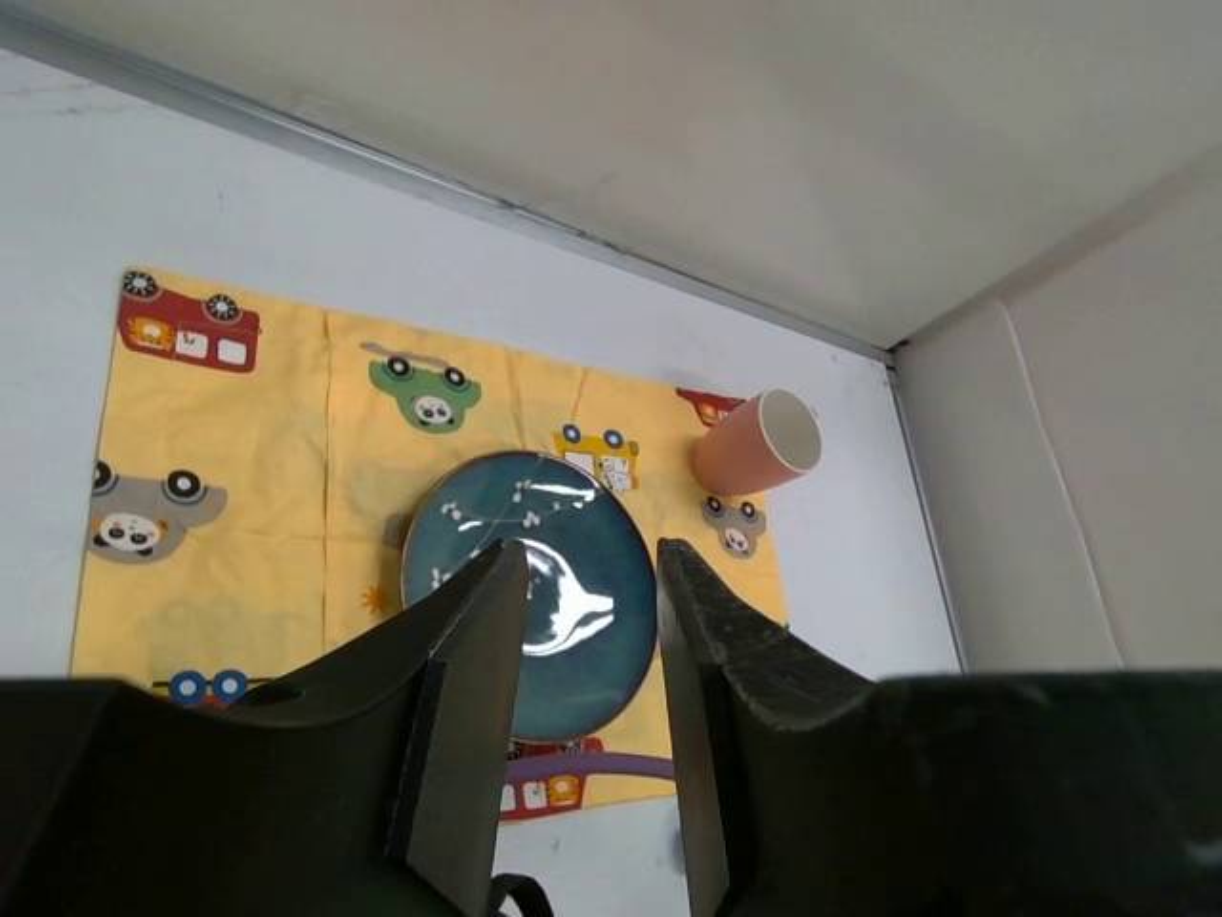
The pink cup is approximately 0.075 m in width.
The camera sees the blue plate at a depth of 0.572 m.
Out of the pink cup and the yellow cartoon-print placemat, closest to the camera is the yellow cartoon-print placemat.
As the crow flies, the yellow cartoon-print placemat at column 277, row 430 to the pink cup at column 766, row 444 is 0.380 m.
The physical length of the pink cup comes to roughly 0.121 m.
